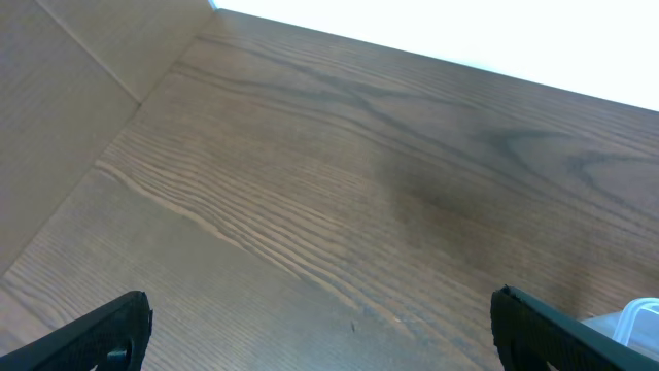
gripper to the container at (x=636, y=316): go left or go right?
right
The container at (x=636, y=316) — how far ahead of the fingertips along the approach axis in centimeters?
9.4 centimeters
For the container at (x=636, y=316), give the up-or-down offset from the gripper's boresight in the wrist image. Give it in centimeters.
10.8 centimeters down
